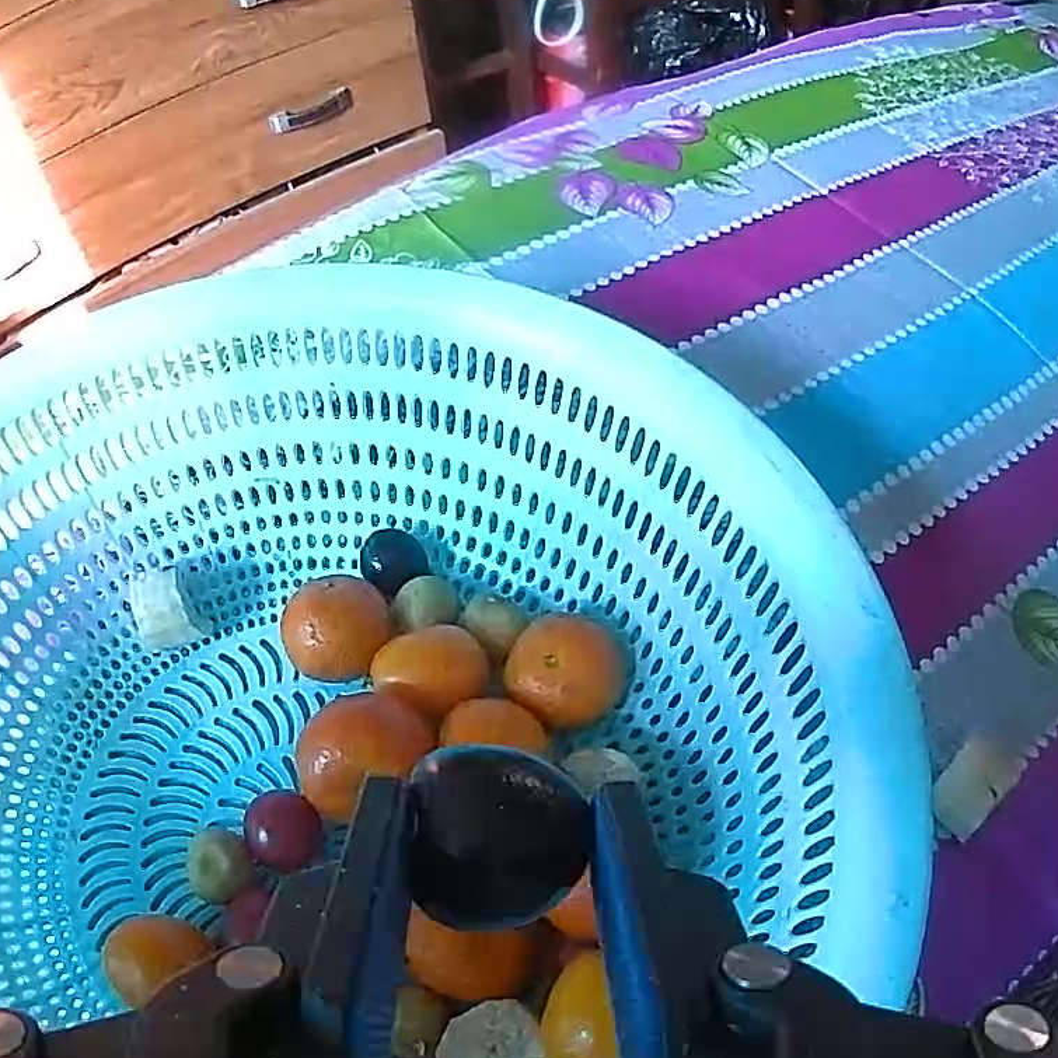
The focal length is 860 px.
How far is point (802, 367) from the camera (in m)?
0.38
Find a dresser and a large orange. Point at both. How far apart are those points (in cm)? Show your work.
Dresser: pixel (118, 49), depth: about 74.7 cm
Large orange: pixel (366, 732), depth: about 25.9 cm
Offset across the image: about 74.2 cm
Depth offset = 74.7 - 25.9 = 48.8 cm
Distance = sqrt(offset across the image^2 + depth offset^2) = sqrt(74.2^2 + 48.8^2) = 88.8 cm
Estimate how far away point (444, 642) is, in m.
0.29
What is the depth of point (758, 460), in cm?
23.5
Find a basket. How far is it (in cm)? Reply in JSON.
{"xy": [226, 428], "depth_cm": 29.8}
